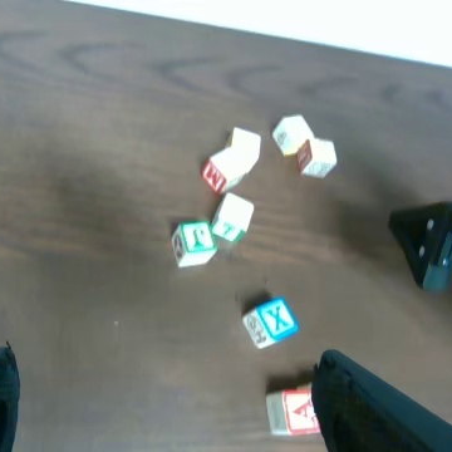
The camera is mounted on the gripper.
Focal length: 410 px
how far forward along the gripper's pointing direction is the block at 235,211 relative to the finger tips
=> 0.282 m
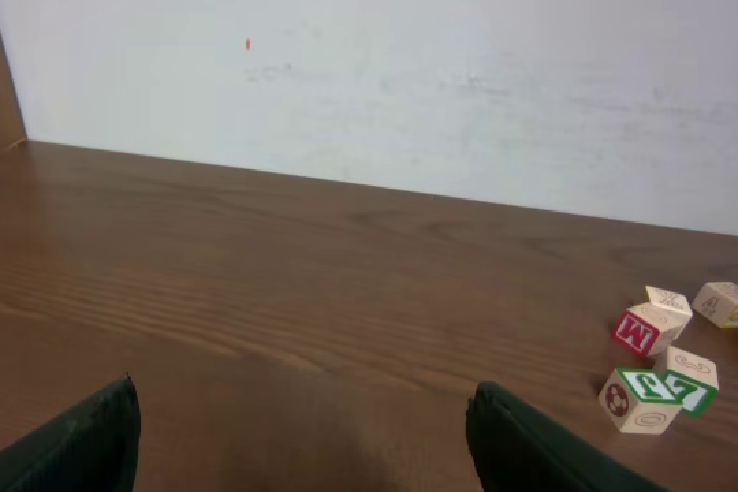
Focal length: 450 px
how far forward along the gripper's pointing direction is the pale block at 671,301 relative to the finger tips
=> 0.242 m
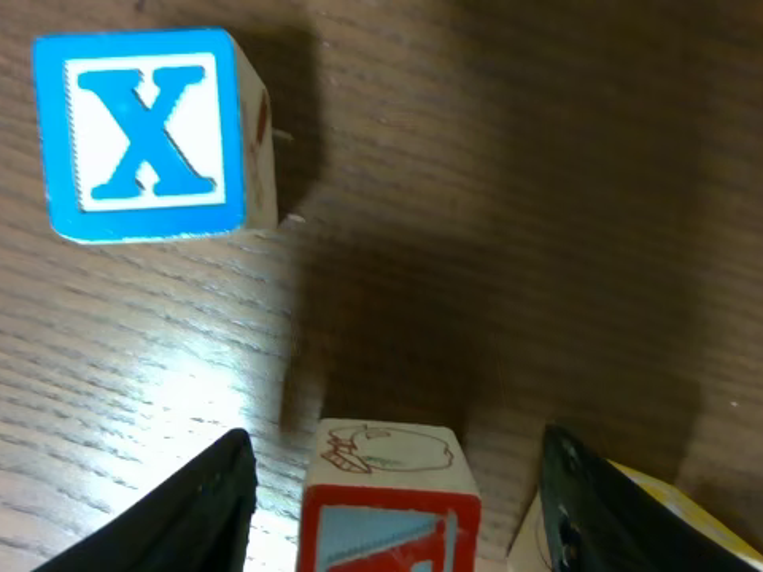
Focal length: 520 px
how far forward along the gripper's pointing direction is the block at 154,108 relative to the finger tips
=> 0.008 m
